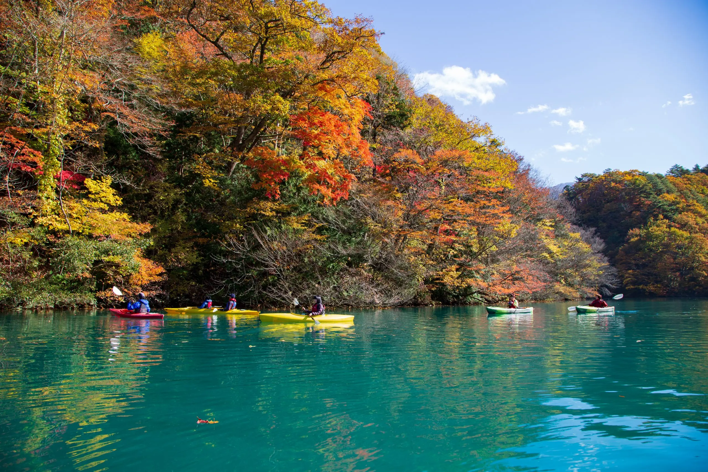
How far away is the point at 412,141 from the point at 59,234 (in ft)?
57.2

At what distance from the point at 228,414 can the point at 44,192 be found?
14708 mm

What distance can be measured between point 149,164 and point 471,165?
16.8m

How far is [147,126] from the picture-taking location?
18.8 m

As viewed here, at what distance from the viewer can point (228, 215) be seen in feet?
65.5

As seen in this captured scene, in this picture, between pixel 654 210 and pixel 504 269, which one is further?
pixel 654 210

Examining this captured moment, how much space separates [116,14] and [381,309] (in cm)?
1823

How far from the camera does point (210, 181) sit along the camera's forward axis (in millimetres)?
19562

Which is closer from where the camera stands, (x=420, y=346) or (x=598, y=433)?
(x=598, y=433)

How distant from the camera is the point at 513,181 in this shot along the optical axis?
99.0 ft

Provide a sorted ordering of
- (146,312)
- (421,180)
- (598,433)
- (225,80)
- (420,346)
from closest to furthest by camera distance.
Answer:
1. (598,433)
2. (420,346)
3. (146,312)
4. (225,80)
5. (421,180)

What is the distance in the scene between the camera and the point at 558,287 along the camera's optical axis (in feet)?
106

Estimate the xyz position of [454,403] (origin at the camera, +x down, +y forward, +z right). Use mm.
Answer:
(2030, 5242, 1221)

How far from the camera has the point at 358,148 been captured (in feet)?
70.2

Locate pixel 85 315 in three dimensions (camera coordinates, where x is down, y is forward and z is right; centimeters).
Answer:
(279, 1508, -938)

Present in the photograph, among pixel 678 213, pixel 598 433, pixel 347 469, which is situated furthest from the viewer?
pixel 678 213

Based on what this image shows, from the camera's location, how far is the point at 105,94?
17.8 meters

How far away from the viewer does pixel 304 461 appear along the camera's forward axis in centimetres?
357

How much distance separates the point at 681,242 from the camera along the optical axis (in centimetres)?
3766

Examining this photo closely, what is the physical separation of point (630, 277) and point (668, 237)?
4795 mm

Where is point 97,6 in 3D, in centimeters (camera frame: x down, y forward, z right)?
(-997, 1877, -1114)

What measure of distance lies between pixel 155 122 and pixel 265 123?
4909mm

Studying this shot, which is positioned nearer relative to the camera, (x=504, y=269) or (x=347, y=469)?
(x=347, y=469)
